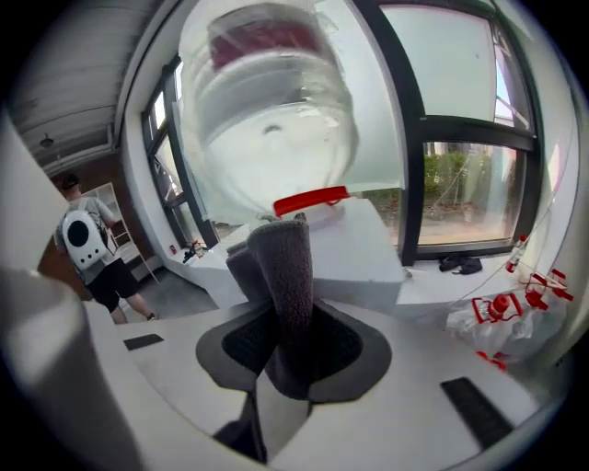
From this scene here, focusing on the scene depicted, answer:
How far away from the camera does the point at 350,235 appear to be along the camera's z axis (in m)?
0.163

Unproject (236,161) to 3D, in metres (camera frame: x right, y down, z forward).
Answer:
(-0.071, -0.085, 0.149)

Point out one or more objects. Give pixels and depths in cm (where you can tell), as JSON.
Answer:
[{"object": "folded cloth", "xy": [283, 275], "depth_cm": 8.9}, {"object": "bottle", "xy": [268, 100]}]

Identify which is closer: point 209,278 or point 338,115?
point 338,115

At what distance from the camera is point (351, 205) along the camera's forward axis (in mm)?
260

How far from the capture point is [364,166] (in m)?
0.595

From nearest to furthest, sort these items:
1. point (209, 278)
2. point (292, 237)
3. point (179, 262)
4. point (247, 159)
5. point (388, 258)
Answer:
1. point (292, 237)
2. point (388, 258)
3. point (247, 159)
4. point (209, 278)
5. point (179, 262)

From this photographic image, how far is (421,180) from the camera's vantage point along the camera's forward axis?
44.5 cm

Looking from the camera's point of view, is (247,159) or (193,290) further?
(193,290)

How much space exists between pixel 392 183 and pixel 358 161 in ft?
0.649

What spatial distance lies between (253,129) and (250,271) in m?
0.141

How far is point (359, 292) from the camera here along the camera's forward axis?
11.1 centimetres

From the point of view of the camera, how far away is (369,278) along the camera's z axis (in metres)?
0.103

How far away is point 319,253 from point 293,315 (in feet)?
0.227

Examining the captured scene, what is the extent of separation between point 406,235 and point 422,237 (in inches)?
8.15

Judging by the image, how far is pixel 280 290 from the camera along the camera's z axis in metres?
0.088

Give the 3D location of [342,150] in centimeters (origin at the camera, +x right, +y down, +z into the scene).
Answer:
(5.9, -10.3, 15.5)

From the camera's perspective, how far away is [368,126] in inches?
19.64
